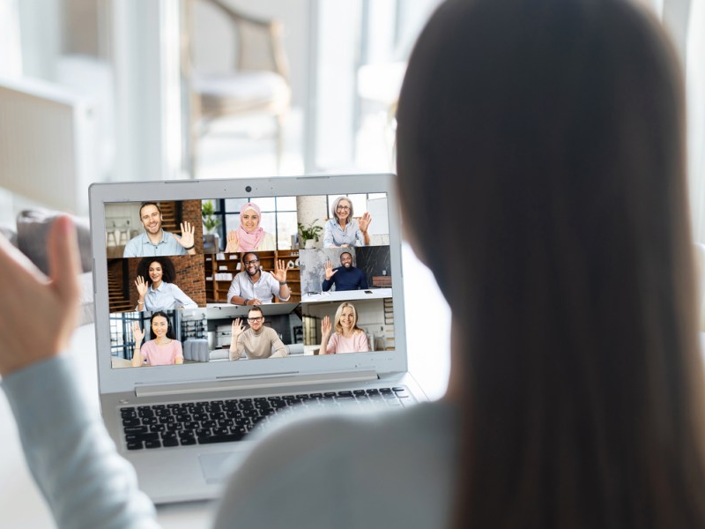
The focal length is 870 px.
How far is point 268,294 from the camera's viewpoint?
121 centimetres

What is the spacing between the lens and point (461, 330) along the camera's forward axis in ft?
1.72

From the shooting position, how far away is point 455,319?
0.53 meters

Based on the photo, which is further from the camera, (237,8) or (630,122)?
(237,8)

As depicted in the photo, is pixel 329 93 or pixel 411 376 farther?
pixel 329 93

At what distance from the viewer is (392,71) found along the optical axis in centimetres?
361

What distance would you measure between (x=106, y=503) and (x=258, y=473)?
8.0 inches

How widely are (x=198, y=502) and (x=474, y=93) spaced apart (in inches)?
24.3

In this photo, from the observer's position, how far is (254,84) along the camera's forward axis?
400 centimetres

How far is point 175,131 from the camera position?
406 centimetres

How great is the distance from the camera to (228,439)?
1057 mm

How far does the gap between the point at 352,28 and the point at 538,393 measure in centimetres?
335

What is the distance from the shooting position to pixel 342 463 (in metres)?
0.52

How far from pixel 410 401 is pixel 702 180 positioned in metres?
1.40

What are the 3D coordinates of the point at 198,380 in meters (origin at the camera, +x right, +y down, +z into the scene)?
(-0.21, 0.16, 1.21)

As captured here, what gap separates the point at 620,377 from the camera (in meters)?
0.51

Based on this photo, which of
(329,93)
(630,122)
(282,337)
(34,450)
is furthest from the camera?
(329,93)

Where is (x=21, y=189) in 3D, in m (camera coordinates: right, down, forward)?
(-1.65, -0.38, 4.34)

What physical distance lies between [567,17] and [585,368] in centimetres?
20

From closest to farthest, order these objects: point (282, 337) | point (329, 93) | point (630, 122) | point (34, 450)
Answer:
point (630, 122)
point (34, 450)
point (282, 337)
point (329, 93)

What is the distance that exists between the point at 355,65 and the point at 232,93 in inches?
25.1

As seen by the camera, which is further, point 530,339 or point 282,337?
point 282,337

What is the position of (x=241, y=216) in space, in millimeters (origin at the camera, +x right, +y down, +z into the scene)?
(-159, -68, 1238)
